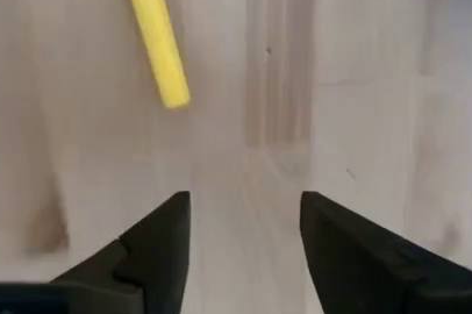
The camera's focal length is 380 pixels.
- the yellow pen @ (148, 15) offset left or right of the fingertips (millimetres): left 28
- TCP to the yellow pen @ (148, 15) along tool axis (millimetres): 17
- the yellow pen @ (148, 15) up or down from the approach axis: up
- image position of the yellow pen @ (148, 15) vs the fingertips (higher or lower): higher
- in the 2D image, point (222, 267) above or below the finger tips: below
